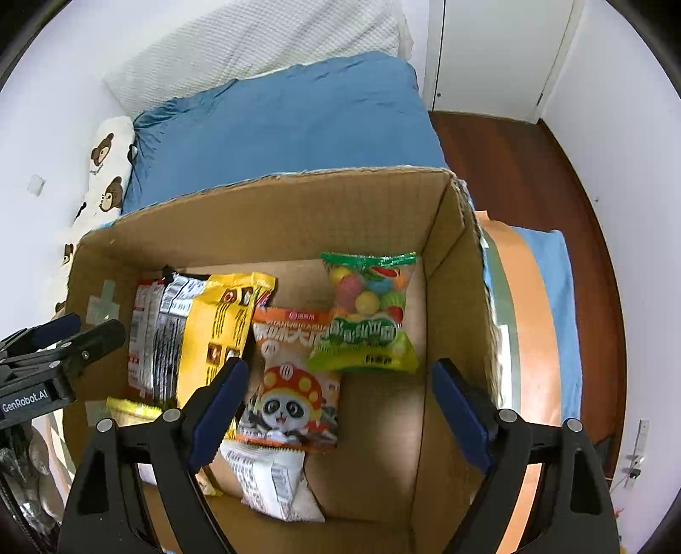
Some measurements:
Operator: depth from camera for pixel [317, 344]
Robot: 18.9 centimeters
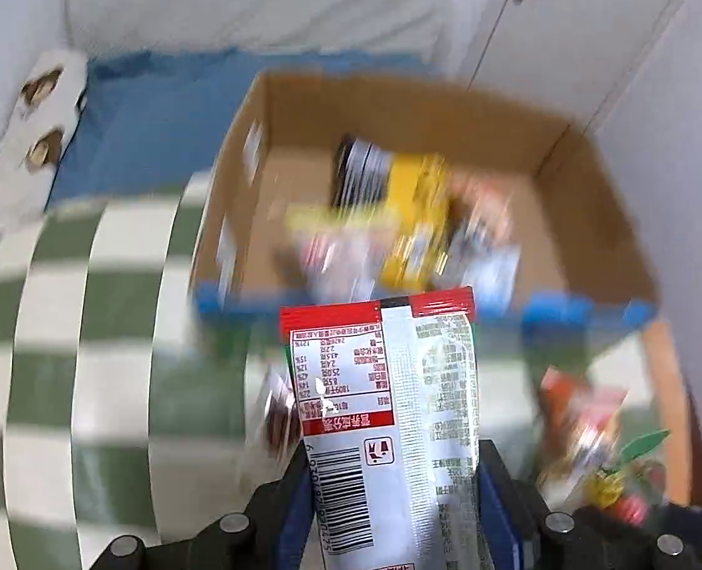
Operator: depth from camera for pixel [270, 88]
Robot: 36.3 centimeters
